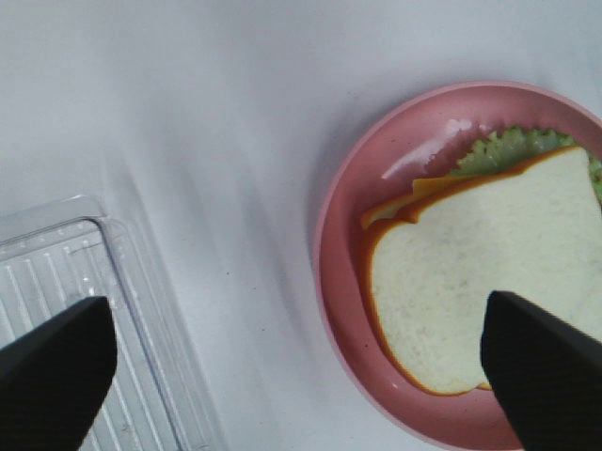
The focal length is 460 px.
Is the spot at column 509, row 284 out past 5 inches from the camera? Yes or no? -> yes
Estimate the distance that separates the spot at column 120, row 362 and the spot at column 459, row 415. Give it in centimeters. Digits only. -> 20.2
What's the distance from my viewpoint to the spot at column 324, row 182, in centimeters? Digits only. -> 28.4
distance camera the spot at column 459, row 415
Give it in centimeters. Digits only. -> 27.9
